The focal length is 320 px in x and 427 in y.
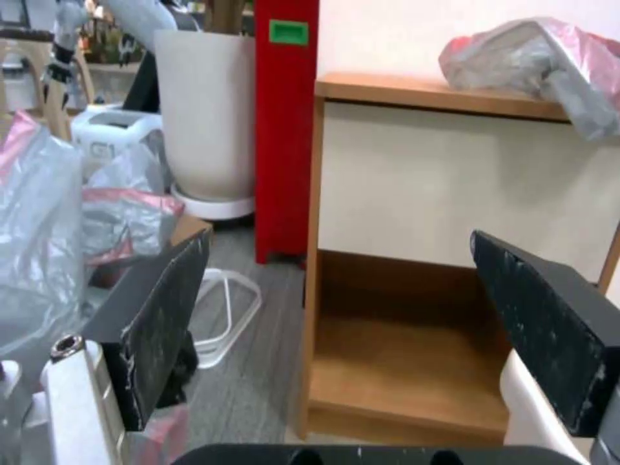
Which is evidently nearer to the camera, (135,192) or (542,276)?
(542,276)

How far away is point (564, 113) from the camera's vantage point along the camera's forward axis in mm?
336

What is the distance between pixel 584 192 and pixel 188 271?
17.42 inches

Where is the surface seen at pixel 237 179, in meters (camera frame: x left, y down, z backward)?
(0.247, -0.130, -1.068)

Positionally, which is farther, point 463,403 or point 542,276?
point 463,403

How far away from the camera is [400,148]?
37.9cm

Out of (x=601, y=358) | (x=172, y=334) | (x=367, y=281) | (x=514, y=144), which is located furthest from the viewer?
(x=367, y=281)

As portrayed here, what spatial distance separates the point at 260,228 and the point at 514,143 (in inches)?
28.32

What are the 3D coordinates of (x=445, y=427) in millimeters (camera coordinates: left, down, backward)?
(-212, 235, -503)

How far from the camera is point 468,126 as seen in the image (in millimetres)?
361

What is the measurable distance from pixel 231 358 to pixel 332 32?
556 mm

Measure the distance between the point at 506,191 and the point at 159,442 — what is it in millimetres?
506

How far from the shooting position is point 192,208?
1.089m

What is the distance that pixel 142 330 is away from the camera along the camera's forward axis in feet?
0.268

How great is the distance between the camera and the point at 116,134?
4.034 feet

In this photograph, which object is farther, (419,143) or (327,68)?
(327,68)

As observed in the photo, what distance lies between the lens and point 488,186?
380 millimetres

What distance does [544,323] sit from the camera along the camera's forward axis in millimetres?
85

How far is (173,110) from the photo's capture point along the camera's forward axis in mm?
981

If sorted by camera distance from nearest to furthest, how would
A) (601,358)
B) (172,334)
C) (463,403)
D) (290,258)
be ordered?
(601,358)
(172,334)
(463,403)
(290,258)

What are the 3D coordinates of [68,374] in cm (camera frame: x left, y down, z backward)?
(5.1, 2.3, -6.6)

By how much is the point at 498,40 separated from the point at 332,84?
0.186m

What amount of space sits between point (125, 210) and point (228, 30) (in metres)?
0.581
